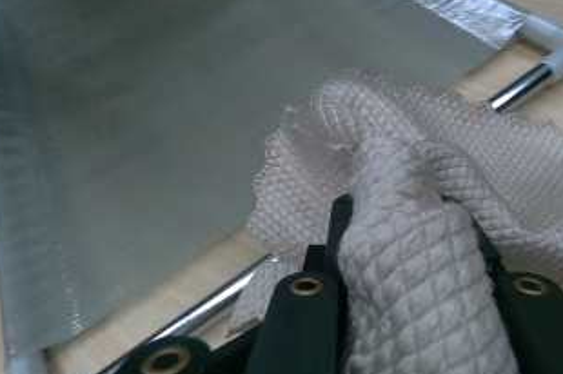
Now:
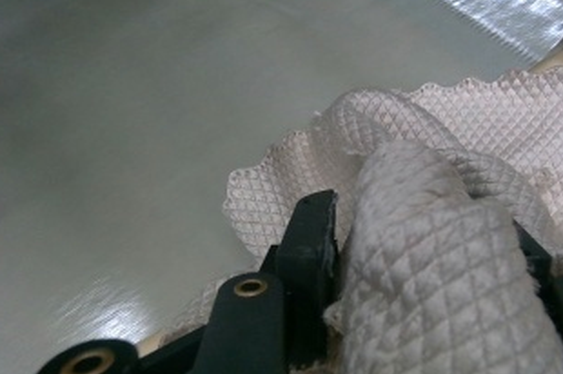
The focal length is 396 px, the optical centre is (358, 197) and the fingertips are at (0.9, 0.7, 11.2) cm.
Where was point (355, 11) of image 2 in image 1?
[363, 22]
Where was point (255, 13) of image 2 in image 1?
[287, 26]
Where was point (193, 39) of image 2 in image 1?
[241, 46]
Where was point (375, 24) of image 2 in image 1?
[379, 30]
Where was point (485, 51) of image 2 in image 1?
[461, 45]
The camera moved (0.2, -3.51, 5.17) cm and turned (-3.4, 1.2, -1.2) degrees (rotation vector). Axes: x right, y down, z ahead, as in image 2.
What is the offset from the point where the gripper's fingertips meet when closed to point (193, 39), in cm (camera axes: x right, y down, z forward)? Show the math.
In image 1: (241, 46)
Lens distortion: small
Without the rotation = (241, 46) rotated by (3.4, -1.2, 1.2) degrees = (232, 15)
Parallax in x = 232 - 193 = 39 px
Pixels from centre = 232 - 358 = -126 px
Depth = (focal length * move right - pixels from centre * move ahead) / parallax = (396 * 0.2 - (-126) * 5.17) / 39 = (79.2 - (-651.42)) / 39 = 730.62 / 39 = 18.7 cm
Right of the camera = (x - centre x) * depth / focal length = (193 - 358) * 18.7 / 396 = -7.8 cm
Down from the camera = (y - centre y) * depth / focal length = (39 - 197) * 18.7 / 396 = -7.5 cm
Offset = (right, down, depth) - fingertips = (-7.8, -7.5, 18.7) - (0.9, 0.7, 11.2) = (-8.7, -8.2, 7.5) cm
Would closing now pinch that exact spot? no
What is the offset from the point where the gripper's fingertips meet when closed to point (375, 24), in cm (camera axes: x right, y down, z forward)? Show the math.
In image 1: (379, 30)
Lens distortion: small
Without the rotation = (379, 30) rotated by (3.4, -1.2, 1.2) degrees = (375, 2)
Parallax in y = 2 - 24 = -22 px
Pixels from centre = 2 - 197 = -195 px
Depth = (focal length * move down - pixels from centre * move ahead) / parallax = (396 * (-3.51) - (-195) * 5.17) / (-22) = (-1389.96 - (-1008.15)) / (-22) = -381.81 / (-22) = 17.4 cm
Right of the camera = (x - centre x) * depth / focal length = (375 - 358) * 17.4 / 396 = 0.7 cm
Down from the camera = (y - centre y) * depth / focal length = (24 - 197) * 17.4 / 396 = -7.6 cm
Offset = (right, down, depth) - fingertips = (0.7, -7.6, 17.4) - (0.9, 0.7, 11.2) = (-0.2, -8.3, 6.2) cm
Would closing now pinch that exact spot? no
